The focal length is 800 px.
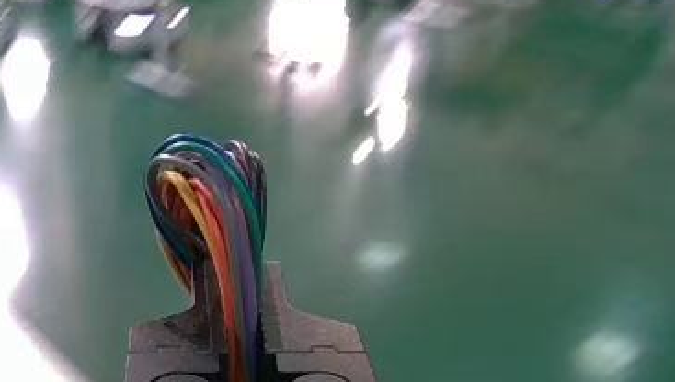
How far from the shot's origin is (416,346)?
1990mm

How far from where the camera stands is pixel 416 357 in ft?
6.396

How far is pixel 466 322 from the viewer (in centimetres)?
210.3

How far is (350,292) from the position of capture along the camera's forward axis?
7.147 feet

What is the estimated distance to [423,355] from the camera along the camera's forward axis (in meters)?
1.962

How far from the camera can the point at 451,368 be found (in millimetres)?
1923
